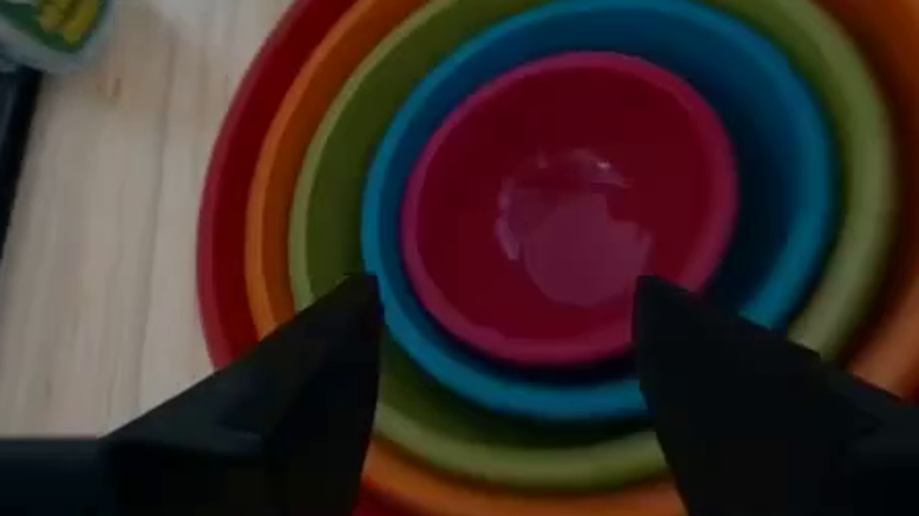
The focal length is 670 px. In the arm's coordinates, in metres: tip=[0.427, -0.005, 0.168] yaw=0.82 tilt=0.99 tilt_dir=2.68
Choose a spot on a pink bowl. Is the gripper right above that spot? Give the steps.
Pink bowl: pixel (572, 206)
Spot straight below the gripper: (630, 424)
Gap right in the picture ≈ -0.015 m
Gap up in the picture ≈ 0.085 m
Picture right, in the arm's axes = (cos(yaw), sin(yaw)) = (cos(0.82), sin(0.82)) = (0.682, 0.731)
Picture up, in the arm's axes = (-sin(yaw), cos(yaw)) = (-0.731, 0.682)
Move = gap right * picture right + gap up * picture up = -0.015 * (0.682, 0.731) + 0.085 * (-0.731, 0.682) = (-0.072, 0.047) m
Goal = tip + move = (0.427, -0.005) + (-0.072, 0.047) = (0.355, 0.042) m
Distance to move = sqrt((-0.072)^2 + 0.047^2) = 0.086 m
Lined up (within 0.02 m)? 0.086 >= 0.02, so no
